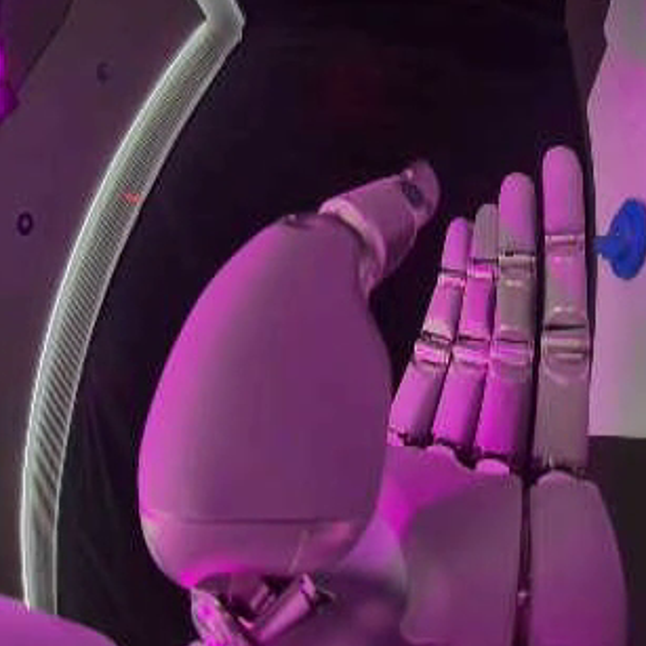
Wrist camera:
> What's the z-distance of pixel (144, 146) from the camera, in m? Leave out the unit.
0.984
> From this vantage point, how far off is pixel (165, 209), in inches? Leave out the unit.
36.4
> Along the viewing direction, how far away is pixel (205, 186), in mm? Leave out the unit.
849
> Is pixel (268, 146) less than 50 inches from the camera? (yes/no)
Yes
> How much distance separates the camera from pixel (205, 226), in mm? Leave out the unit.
801
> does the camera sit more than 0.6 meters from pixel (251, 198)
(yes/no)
Yes
